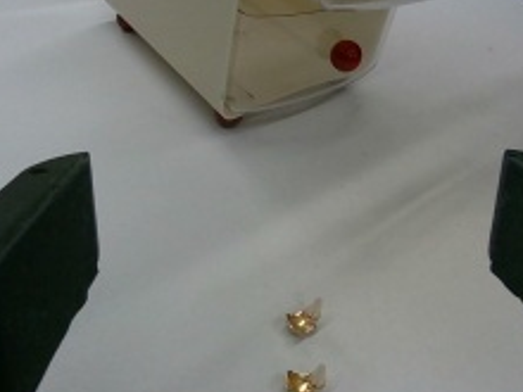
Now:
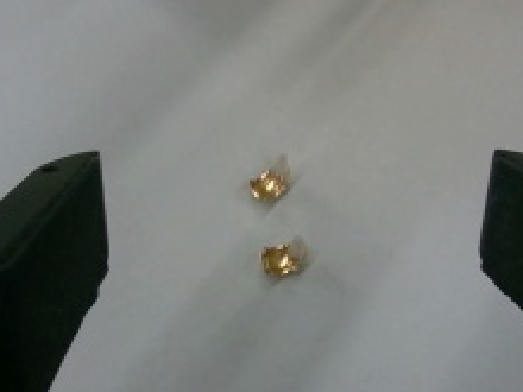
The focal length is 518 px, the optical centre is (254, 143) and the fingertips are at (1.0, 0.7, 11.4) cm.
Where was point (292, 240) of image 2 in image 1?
[316, 368]
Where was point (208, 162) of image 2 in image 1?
[252, 292]
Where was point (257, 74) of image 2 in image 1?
[305, 236]
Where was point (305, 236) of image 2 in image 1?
[327, 367]
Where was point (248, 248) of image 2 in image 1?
[273, 370]
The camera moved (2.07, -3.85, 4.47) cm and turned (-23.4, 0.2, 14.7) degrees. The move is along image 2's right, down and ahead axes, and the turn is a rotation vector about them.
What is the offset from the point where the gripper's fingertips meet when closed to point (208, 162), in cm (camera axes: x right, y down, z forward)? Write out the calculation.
Match in image 1: (252, 292)
Lens distortion: small
Without the rotation = (252, 292) rotated by (23.4, -0.2, -14.7) degrees = (260, 74)
Parallax in y = 74 - 162 = -88 px
Pixels from centre = 74 - 143 = -69 px
Depth = (focal length * move down - pixels from centre * move ahead) / parallax = (518 * (-3.85) - (-69) * 4.47) / (-88) = (-1994.3 - (-308.43)) / (-88) = -1685.87 / (-88) = 19.2 cm
Right of the camera = (x - centre x) * depth / focal length = (208 - 254) * 19.2 / 518 = -1.7 cm
Down from the camera = (y - centre y) * depth / focal length = (162 - 143) * 19.2 / 518 = 0.7 cm
Offset = (right, down, depth) - fingertips = (-1.7, 0.7, 19.2) - (1.0, 0.7, 11.4) = (-2.7, 0.0, 7.8) cm
Between the fingers? no
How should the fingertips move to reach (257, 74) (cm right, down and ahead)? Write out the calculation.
Match in image 1: (305, 236)
Lens distortion: small
Without the rotation = (305, 236) rotated by (23.4, -0.2, -14.7) degrees = (299, 7)
Parallax in y = 7 - 74 = -67 px
Pixels from centre = 7 - 143 = -136 px
Depth = (focal length * move down - pixels from centre * move ahead) / parallax = (518 * (-3.85) - (-136) * 4.47) / (-67) = (-1994.3 - (-607.92)) / (-67) = -1386.38 / (-67) = 20.7 cm
Right of the camera = (x - centre x) * depth / focal length = (257 - 254) * 20.7 / 518 = 0.1 cm
Down from the camera = (y - centre y) * depth / focal length = (74 - 143) * 20.7 / 518 = -2.8 cm
Offset = (right, down, depth) - fingertips = (0.1, -2.8, 20.7) - (1.0, 0.7, 11.4) = (-0.9, -3.5, 9.3) cm
Between the fingers? no
